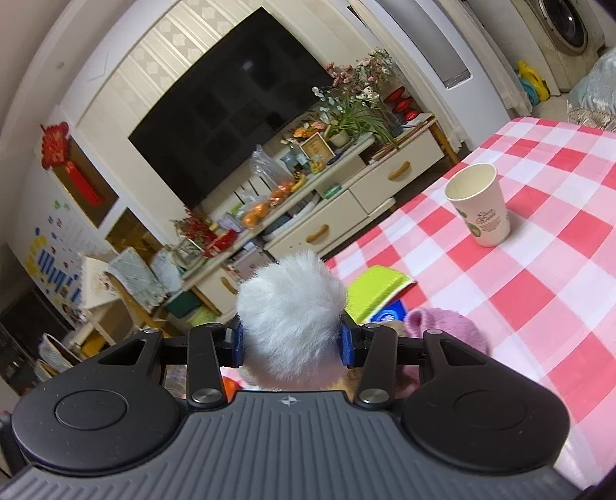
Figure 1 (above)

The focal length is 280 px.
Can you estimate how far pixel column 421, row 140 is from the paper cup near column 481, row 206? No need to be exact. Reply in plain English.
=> The Euclidean distance from the paper cup near column 481, row 206 to pixel column 421, row 140 measures 1116 mm.
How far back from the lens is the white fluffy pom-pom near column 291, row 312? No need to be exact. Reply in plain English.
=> The depth at the white fluffy pom-pom near column 291, row 312 is 112 mm.
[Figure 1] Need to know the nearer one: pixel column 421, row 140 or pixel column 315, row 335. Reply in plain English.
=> Between pixel column 421, row 140 and pixel column 315, row 335, the one more in the foreground is pixel column 315, row 335.
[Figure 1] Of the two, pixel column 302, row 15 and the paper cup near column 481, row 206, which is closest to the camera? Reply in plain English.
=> When pixel column 302, row 15 and the paper cup near column 481, row 206 are compared by distance to the camera, the closer is the paper cup near column 481, row 206.
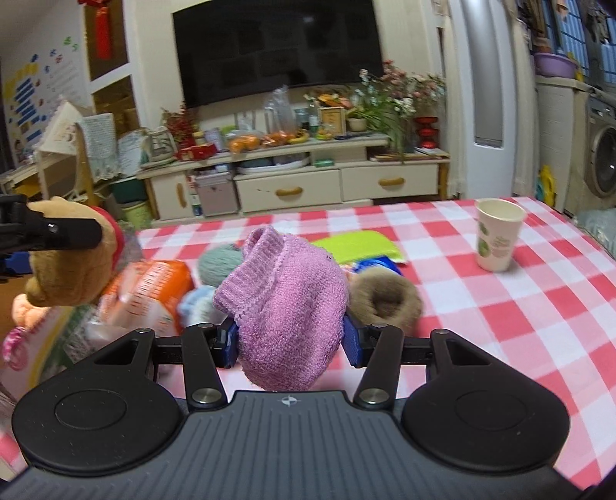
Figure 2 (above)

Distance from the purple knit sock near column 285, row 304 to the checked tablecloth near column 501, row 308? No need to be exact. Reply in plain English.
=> The actual distance between the checked tablecloth near column 501, row 308 and the purple knit sock near column 285, row 304 is close to 245 mm.
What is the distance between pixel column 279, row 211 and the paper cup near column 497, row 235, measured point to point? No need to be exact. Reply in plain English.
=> A string stretched from pixel column 279, row 211 to the paper cup near column 497, row 235 would measure 1166 mm.
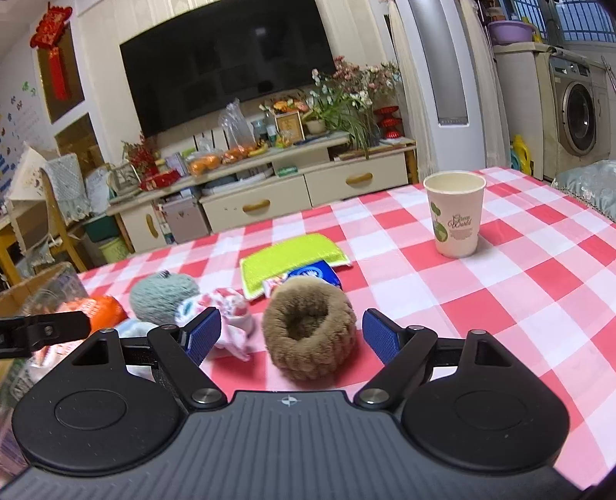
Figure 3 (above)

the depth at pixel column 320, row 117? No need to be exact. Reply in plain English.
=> The distance from the camera to pixel column 320, row 117 is 1316 mm.
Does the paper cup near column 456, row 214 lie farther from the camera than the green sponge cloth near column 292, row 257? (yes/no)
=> no
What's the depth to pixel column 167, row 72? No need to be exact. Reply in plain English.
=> Looking through the camera, pixel column 167, row 72 is about 1233 mm away.
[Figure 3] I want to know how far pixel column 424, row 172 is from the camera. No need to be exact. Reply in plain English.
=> From where the picture was taken, pixel column 424, row 172 is about 1248 mm away.
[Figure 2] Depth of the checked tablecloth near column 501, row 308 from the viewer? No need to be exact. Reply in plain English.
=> By my estimate, the checked tablecloth near column 501, row 308 is 226 mm from the camera.
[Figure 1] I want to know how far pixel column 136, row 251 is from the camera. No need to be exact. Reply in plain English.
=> In camera coordinates, pixel column 136, row 251 has a depth of 1873 mm.
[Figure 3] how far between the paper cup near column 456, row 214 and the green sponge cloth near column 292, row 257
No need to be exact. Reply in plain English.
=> Straight-line distance, the paper cup near column 456, row 214 to the green sponge cloth near column 292, row 257: 177 mm.
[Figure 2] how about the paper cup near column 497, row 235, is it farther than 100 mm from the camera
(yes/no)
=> yes
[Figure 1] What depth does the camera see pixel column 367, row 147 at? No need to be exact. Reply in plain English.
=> The picture puts pixel column 367, row 147 at a depth of 1205 mm.
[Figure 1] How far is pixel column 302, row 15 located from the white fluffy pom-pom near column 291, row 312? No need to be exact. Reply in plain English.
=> Going straight from pixel column 302, row 15 to the white fluffy pom-pom near column 291, row 312 covers 1670 mm.
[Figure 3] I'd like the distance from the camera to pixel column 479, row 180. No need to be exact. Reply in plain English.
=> The distance from the camera to pixel column 479, row 180 is 245 mm.
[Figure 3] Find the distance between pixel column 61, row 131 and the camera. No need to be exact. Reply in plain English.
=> In camera coordinates, pixel column 61, row 131 has a depth of 1362 mm.
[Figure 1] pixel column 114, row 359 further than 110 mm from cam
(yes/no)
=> no
